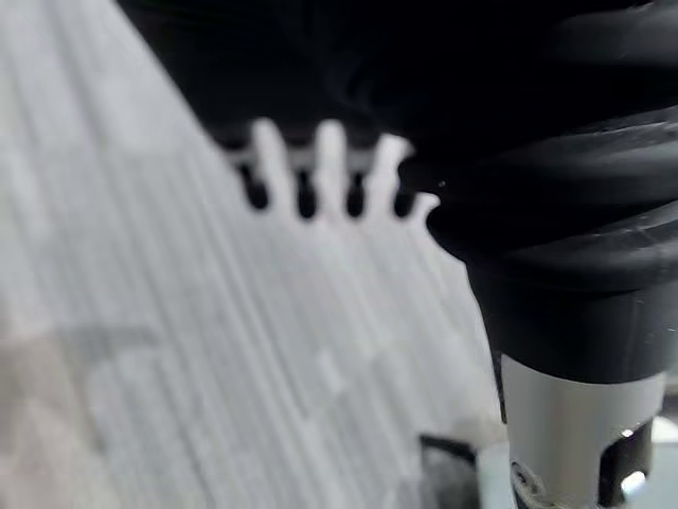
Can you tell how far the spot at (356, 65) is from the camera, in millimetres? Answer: Maybe 73 mm.
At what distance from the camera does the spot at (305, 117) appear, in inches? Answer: It's about 4.0 in away.
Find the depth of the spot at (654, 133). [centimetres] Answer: Approximately 6.3 cm.
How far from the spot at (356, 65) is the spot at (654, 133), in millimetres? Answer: Straight line: 60 mm.
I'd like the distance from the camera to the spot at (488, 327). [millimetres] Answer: I'd estimate 101 mm.
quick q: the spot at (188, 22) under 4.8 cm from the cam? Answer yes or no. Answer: No
